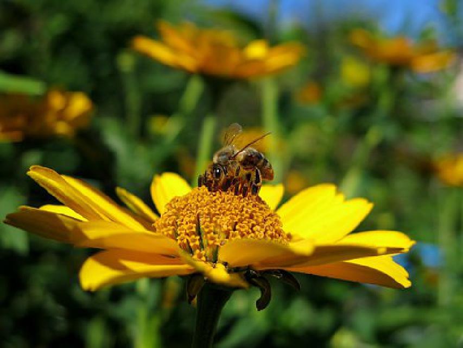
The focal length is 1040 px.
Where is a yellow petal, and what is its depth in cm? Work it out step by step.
Position in the image: (89, 232)
Edge pixels: (6, 216), (179, 249)
Apparent size = sqrt((179 - 6)**2 + (249 - 216)**2) = 176 px
True size ~ 2.4 cm
Depth = focal length * true size / apparent size = 1040 * 2.4 / 176 = 14.2 cm
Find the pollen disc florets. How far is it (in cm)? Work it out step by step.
Position in the image: (217, 221)
Edge pixels: (154, 223), (280, 221)
Apparent size = sqrt((280 - 154)**2 + (223 - 221)**2) = 126 px
True size ~ 2.0 cm
Depth = focal length * true size / apparent size = 1040 * 2.0 / 126 = 16.5 cm
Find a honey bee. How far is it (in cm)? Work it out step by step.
Position in the image: (237, 166)
Edge pixels: (199, 186), (270, 133)
Apparent size = sqrt((270 - 199)**2 + (186 - 133)**2) = 89 px
True size ~ 1.5 cm
Depth = focal length * true size / apparent size = 1040 * 1.5 / 89 = 17.5 cm
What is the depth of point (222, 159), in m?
0.18
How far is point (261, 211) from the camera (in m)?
0.17
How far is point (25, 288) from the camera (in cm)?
26.6
